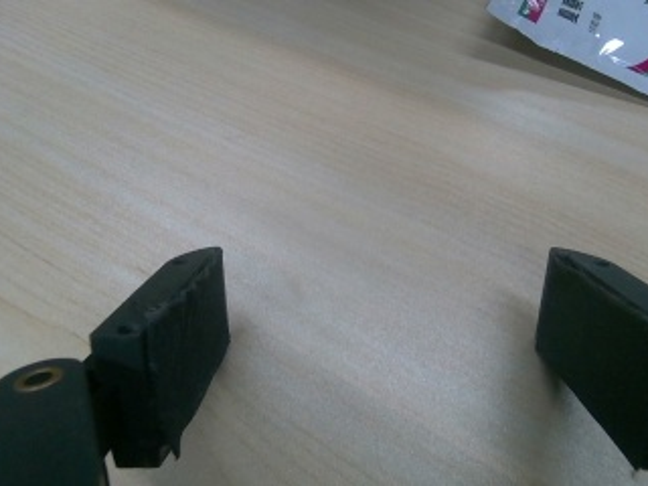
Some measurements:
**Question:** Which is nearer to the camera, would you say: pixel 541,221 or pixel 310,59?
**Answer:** Pixel 541,221

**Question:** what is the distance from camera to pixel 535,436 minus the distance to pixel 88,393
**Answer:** Approximately 3.7cm

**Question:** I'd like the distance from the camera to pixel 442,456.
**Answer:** Approximately 9.2cm

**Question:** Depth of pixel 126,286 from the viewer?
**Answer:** Approximately 11.4cm

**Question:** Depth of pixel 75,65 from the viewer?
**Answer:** Approximately 15.5cm

